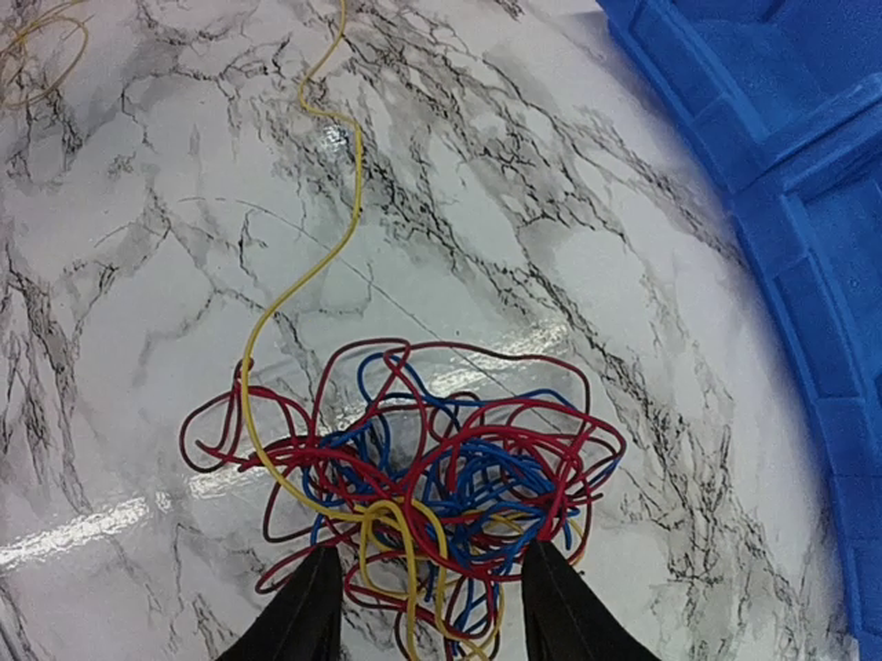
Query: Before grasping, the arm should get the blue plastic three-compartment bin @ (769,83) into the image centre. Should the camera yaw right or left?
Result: Right
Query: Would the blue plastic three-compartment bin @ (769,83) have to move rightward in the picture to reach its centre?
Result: No
